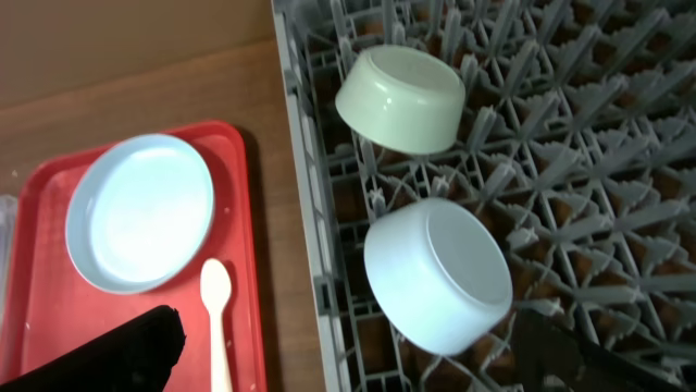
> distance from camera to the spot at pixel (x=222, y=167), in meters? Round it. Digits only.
0.42
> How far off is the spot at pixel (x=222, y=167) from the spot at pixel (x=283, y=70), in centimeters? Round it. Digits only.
15
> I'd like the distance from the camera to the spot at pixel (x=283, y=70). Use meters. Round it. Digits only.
0.32
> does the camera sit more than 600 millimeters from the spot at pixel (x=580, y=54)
Nope.
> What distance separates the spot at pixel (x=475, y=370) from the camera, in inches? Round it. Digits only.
12
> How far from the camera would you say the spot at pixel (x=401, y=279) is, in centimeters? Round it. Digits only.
23
